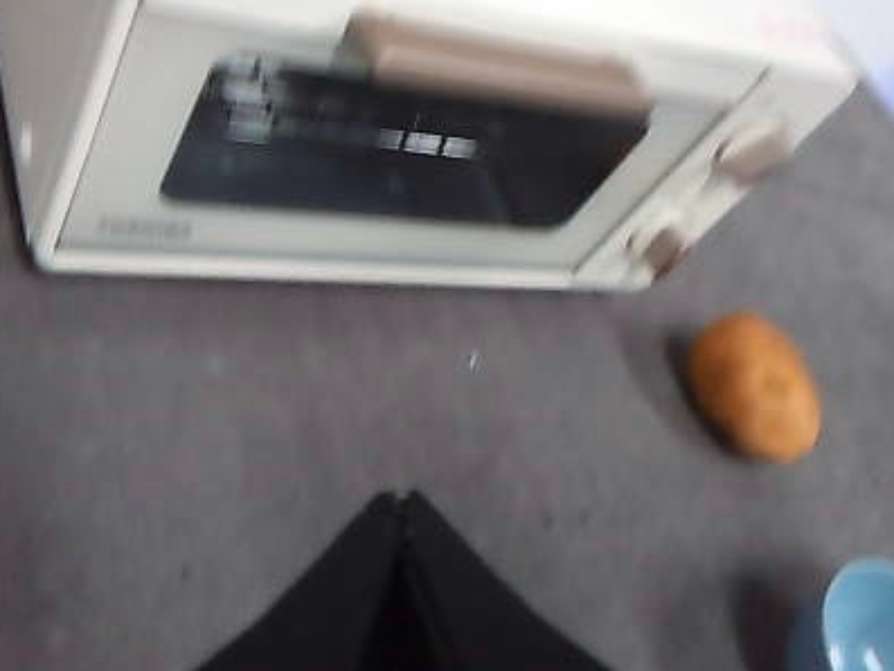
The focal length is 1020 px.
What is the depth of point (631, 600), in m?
0.511
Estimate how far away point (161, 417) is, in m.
0.450
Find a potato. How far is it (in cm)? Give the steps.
Location: (753, 388)
Endpoints: (701, 332), (814, 445)
Size in the image = √((814 - 701)² + (445 - 332)²) = 160 px
Real size ≈ 9.0 cm
Distance = focal length × real size / size in the image = 1020 × 9.0 / 160 = 57.4 cm
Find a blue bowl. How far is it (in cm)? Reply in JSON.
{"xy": [883, 647], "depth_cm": 54.4}
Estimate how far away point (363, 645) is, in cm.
9.3
